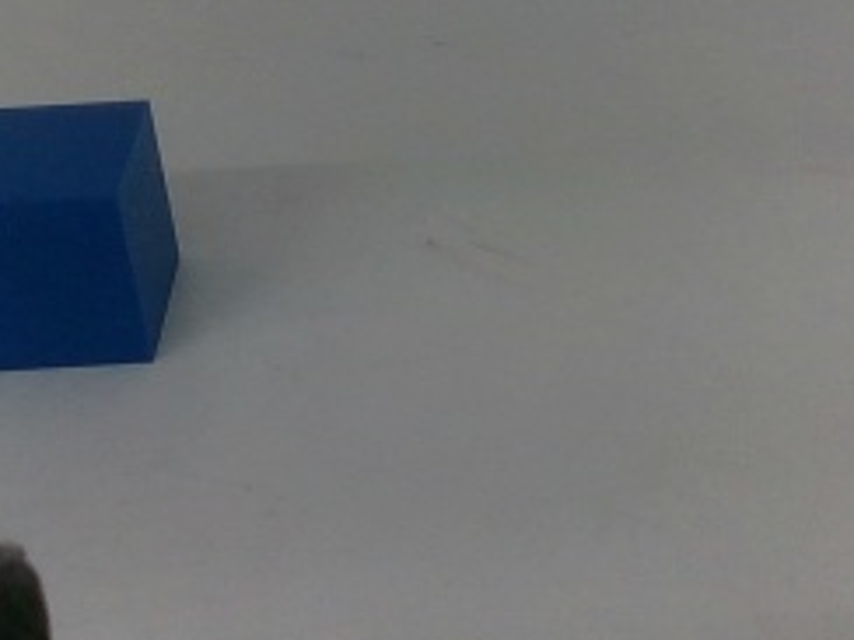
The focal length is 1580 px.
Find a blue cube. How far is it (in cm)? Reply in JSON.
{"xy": [40, 201], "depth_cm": 38.2}
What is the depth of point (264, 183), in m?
0.485
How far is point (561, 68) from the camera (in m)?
0.541
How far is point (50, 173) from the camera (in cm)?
39.2
